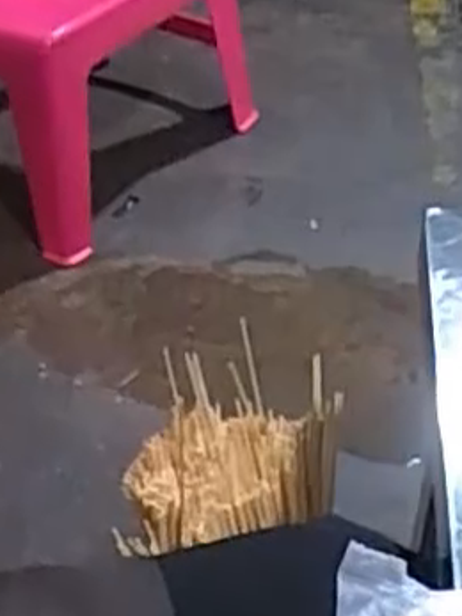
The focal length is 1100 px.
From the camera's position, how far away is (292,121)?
1.694m

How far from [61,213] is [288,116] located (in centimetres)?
44.9

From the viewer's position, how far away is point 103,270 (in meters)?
1.466

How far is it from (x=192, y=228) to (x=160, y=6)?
320 millimetres

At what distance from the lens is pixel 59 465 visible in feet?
3.890

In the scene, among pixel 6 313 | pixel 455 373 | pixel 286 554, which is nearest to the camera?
pixel 286 554

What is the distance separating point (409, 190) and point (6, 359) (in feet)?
1.985

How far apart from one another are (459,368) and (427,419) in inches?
27.56

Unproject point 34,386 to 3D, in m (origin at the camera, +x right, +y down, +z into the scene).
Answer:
(-0.232, 0.092, 1.282)

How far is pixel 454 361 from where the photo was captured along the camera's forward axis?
23.02 inches

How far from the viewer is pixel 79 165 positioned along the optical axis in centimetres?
138.5

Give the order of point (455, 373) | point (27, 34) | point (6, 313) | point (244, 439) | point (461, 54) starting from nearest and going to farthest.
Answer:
point (455, 373) < point (244, 439) < point (27, 34) < point (6, 313) < point (461, 54)

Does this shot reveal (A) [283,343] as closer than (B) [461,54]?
Yes

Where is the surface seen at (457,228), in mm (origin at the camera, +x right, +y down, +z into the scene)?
(129, -45, 638)

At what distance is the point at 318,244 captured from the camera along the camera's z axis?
148.4 cm

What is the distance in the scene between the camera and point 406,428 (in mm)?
1281

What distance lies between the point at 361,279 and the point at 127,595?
39.26 inches

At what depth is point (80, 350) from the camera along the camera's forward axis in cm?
135.5

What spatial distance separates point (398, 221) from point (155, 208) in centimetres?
36.0

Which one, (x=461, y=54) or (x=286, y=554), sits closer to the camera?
(x=286, y=554)

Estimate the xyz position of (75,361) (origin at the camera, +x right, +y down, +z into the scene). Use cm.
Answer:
(-19.1, 6.6, 133.7)

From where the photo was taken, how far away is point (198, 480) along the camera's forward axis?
802 millimetres

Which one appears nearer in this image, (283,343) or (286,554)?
(286,554)
